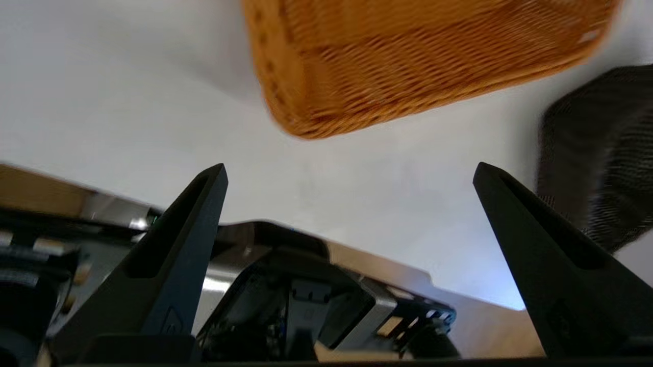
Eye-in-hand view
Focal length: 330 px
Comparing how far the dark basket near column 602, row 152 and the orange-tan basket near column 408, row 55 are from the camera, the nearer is the orange-tan basket.
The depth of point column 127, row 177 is 28 cm.
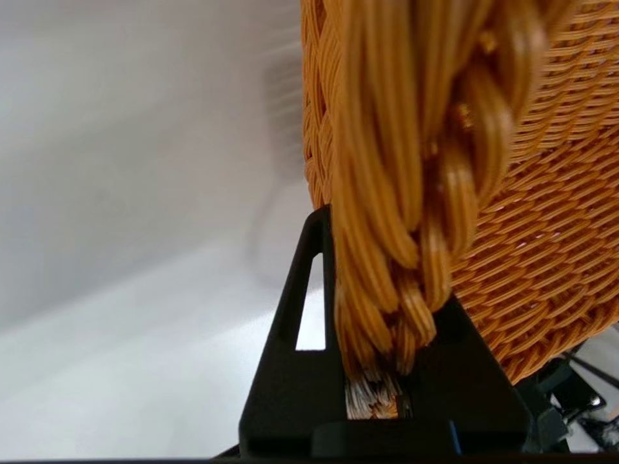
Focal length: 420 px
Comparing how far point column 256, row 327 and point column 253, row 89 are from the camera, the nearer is point column 253, row 89.
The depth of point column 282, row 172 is 17 cm.
